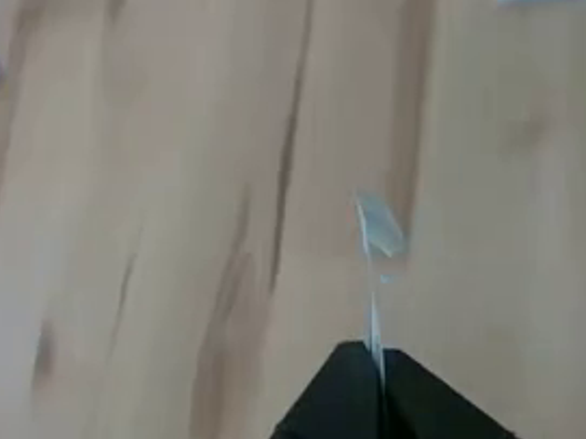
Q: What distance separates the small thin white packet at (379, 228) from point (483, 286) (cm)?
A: Approximately 3.7 cm
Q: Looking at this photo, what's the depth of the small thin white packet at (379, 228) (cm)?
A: Approximately 22.2 cm
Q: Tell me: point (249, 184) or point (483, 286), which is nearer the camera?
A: Point (483, 286)
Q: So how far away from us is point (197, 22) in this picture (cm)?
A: Approximately 26.6 cm
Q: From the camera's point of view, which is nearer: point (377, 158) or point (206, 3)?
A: Point (377, 158)
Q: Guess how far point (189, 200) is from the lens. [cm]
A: Approximately 24.7 cm
